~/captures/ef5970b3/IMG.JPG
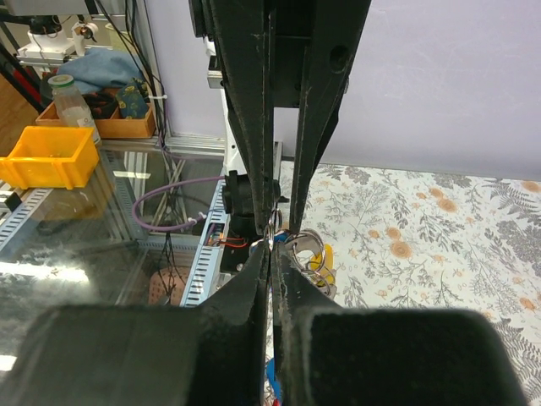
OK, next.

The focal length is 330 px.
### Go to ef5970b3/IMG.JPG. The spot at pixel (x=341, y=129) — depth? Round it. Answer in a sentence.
The camera's distance to the spot at pixel (x=341, y=129) comes out to 80 centimetres.

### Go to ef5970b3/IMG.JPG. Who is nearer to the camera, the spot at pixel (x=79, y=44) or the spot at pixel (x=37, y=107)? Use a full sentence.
Of the spot at pixel (x=79, y=44) and the spot at pixel (x=37, y=107), nearest the camera position is the spot at pixel (x=79, y=44).

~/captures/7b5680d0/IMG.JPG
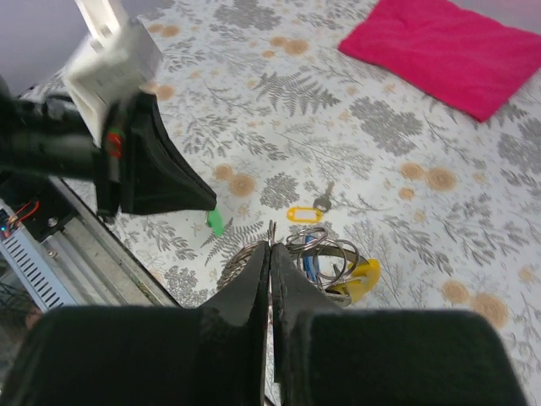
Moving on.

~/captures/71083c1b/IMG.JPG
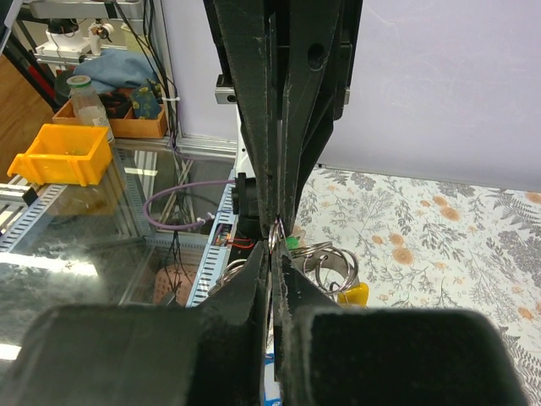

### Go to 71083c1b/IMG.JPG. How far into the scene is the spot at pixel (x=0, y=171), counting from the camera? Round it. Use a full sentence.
The camera sees the spot at pixel (x=0, y=171) at a depth of 176 centimetres.

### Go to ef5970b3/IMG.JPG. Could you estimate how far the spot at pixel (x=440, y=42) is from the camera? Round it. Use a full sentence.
The image puts the spot at pixel (x=440, y=42) at a depth of 64 centimetres.

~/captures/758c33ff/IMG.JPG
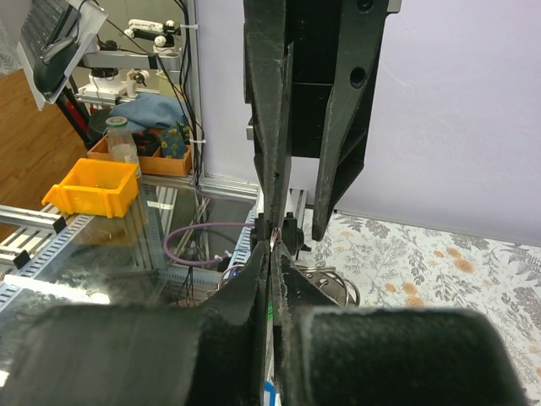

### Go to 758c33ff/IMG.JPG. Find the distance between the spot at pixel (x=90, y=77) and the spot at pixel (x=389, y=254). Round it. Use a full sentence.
The straight-line distance between the spot at pixel (x=90, y=77) and the spot at pixel (x=389, y=254) is 123 centimetres.

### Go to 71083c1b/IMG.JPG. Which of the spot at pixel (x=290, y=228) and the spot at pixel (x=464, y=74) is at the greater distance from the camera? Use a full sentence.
Between the spot at pixel (x=464, y=74) and the spot at pixel (x=290, y=228), the one that lies farther from the camera is the spot at pixel (x=464, y=74).

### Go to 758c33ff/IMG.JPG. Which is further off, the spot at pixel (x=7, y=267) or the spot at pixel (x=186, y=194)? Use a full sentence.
Of the two, the spot at pixel (x=7, y=267) and the spot at pixel (x=186, y=194), the farther is the spot at pixel (x=186, y=194).

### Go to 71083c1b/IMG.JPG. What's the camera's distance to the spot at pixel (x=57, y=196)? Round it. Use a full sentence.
The spot at pixel (x=57, y=196) is at a depth of 68 centimetres.

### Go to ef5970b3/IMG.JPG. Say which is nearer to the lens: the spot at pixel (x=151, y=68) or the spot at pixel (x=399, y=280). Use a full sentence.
Between the spot at pixel (x=151, y=68) and the spot at pixel (x=399, y=280), the lens is nearest to the spot at pixel (x=399, y=280).

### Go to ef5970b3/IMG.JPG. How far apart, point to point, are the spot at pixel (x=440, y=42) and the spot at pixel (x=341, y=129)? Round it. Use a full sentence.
The estimated distance from the spot at pixel (x=341, y=129) to the spot at pixel (x=440, y=42) is 26 centimetres.

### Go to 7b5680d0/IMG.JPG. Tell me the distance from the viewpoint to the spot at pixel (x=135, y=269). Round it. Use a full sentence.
The spot at pixel (x=135, y=269) appears at a camera distance of 46 centimetres.

